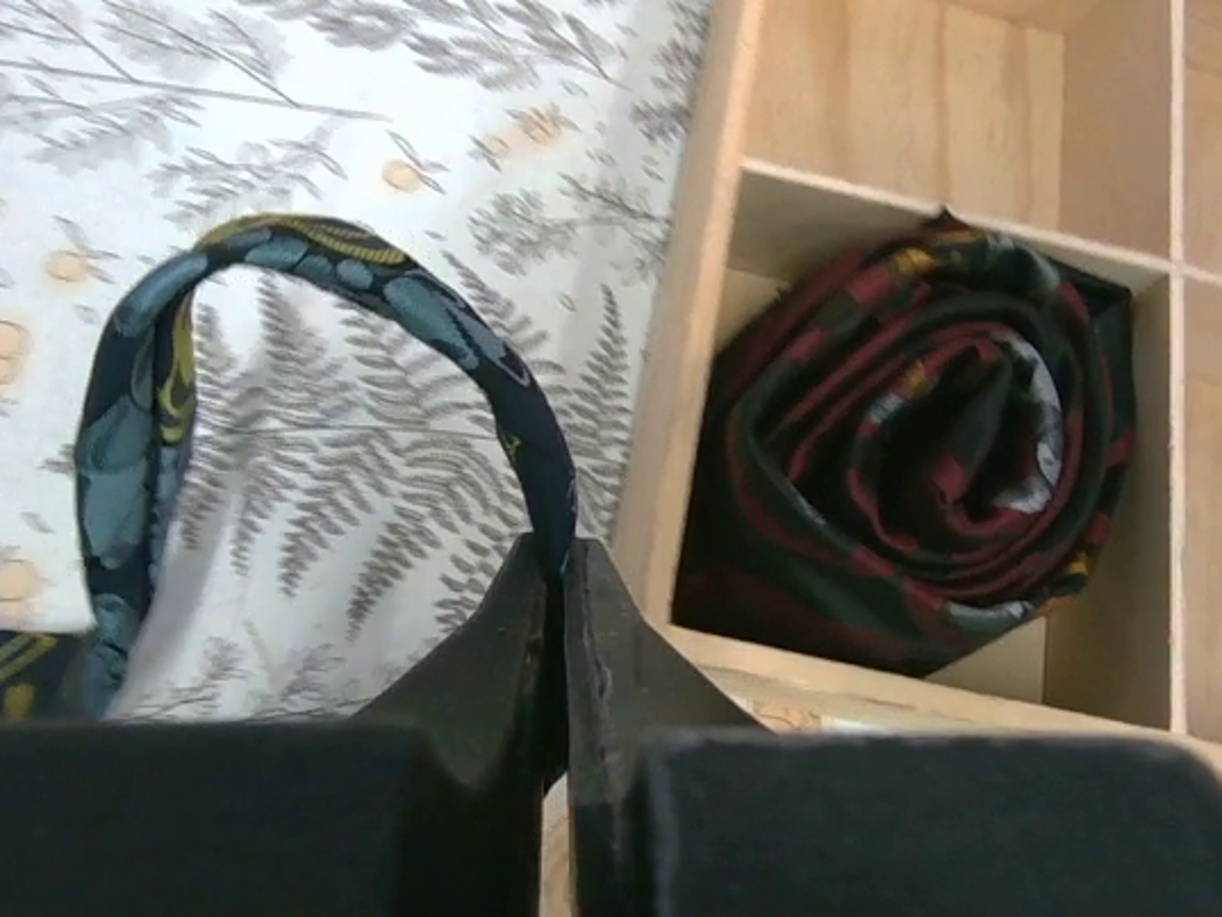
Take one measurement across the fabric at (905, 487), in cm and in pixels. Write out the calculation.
Physical size ≈ 9.4 cm
Edge pixels: (869, 666), (961, 222)
Size in the image = √((961 - 869)² + (666 - 222)²) = 453 px
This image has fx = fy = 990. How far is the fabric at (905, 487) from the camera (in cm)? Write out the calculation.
Depth = focal length × physical size / size in the image = 990 × 9.4 / 453 = 20.5 cm
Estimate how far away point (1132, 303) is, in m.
0.24
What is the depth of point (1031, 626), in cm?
24.7
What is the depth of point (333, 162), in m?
0.27
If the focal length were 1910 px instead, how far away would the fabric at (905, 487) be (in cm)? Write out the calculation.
Depth = focal length × physical size / size in the image = 1910 × 9.4 / 453 = 39.6 cm
